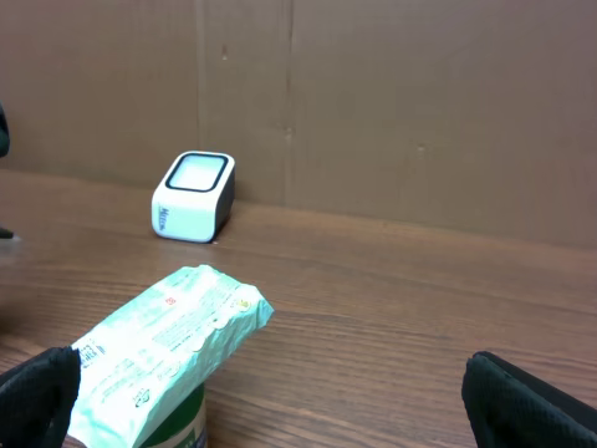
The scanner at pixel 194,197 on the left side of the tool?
yep

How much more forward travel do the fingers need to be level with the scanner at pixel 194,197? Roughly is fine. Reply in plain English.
Projected onto the approach axis, the distance from the fingertips to the scanner at pixel 194,197 comes to 41 cm.

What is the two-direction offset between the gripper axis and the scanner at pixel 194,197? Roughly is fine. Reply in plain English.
The alignment correction needed for the scanner at pixel 194,197 in the gripper frame is 10 cm left and 11 cm down.

